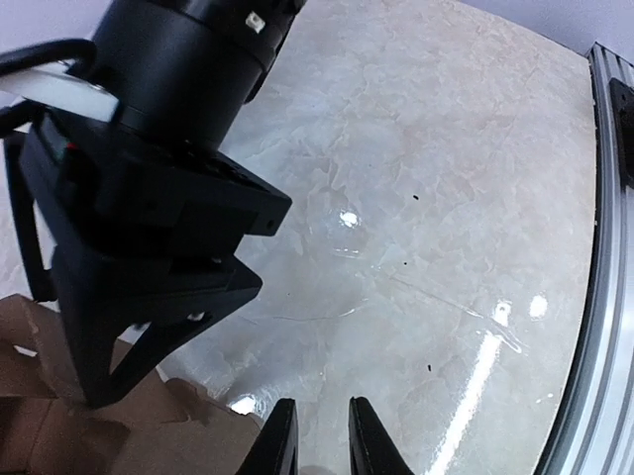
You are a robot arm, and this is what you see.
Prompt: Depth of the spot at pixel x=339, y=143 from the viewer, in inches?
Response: 10.7 in

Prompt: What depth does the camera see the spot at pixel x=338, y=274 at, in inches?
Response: 8.8 in

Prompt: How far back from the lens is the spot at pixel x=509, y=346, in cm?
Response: 19.6 cm

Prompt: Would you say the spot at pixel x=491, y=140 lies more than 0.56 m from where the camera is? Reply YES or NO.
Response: NO

